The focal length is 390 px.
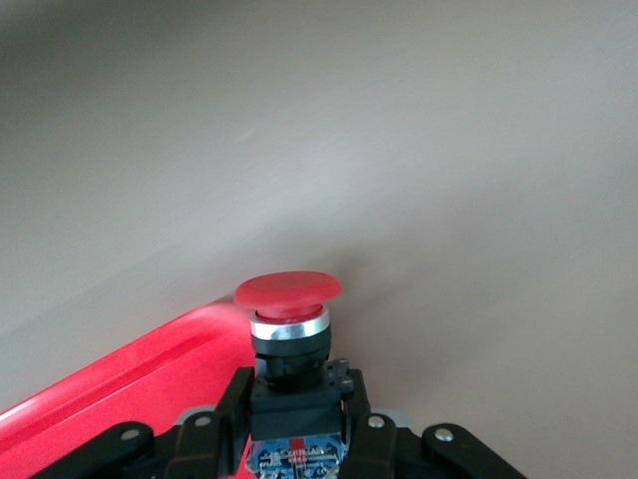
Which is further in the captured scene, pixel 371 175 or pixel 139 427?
pixel 371 175

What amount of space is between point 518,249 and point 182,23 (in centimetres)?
25.9

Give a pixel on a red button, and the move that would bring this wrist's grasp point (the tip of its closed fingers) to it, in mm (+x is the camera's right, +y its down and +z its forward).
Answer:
(289, 298), offset (-1, -43, -29)

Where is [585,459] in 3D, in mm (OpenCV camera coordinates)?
(177, 145, 257)

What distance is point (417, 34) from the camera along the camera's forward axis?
9.61 inches

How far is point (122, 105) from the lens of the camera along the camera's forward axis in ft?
0.796

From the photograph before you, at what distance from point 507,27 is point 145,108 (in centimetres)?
23.7

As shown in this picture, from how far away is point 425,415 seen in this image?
25.4cm

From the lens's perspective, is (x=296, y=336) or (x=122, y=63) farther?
(x=122, y=63)

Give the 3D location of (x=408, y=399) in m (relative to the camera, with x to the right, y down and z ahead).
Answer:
(0.057, 0.103, 0.254)

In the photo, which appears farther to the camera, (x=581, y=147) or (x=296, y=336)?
(x=581, y=147)

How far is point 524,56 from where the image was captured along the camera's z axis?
24.6 cm

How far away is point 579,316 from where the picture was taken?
9.99 inches

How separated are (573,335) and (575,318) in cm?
1.1

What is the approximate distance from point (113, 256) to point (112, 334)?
5.1 centimetres

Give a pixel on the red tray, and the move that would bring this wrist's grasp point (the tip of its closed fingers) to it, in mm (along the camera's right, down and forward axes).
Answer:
(120,374), offset (-109, 15, 61)

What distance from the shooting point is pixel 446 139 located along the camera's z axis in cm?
24.7

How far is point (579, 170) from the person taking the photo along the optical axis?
9.84 inches

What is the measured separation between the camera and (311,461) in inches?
5.21
